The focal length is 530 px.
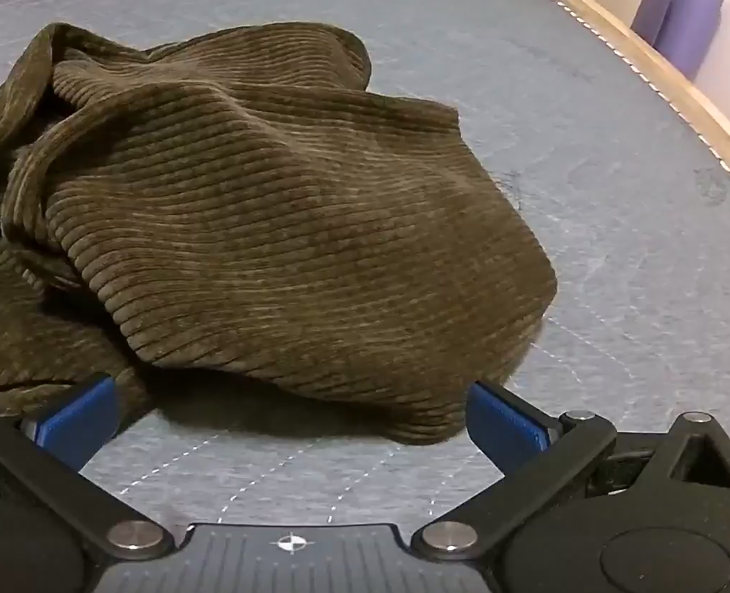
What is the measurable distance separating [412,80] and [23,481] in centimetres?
59.0

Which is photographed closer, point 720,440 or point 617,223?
point 720,440

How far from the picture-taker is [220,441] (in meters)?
0.246

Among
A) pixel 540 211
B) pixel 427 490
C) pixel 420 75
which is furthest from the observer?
pixel 420 75

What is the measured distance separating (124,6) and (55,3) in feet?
0.335

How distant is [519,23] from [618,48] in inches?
10.48

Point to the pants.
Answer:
[262, 220]

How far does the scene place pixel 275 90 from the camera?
314mm

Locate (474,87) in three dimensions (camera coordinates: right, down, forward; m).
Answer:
(0.138, -0.250, 0.605)

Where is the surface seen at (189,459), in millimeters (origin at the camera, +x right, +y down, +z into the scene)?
(-81, 78, 234)

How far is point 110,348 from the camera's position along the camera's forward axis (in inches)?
9.13

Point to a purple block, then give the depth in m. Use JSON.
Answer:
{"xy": [676, 14], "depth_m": 1.024}

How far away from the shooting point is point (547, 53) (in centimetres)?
79.1

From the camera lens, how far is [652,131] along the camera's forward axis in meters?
0.697

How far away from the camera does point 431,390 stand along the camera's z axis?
263 millimetres

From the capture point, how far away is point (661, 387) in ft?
1.152

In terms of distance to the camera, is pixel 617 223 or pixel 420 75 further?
pixel 420 75

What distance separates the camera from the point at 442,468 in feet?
0.888

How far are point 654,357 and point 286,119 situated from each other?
1.058 feet
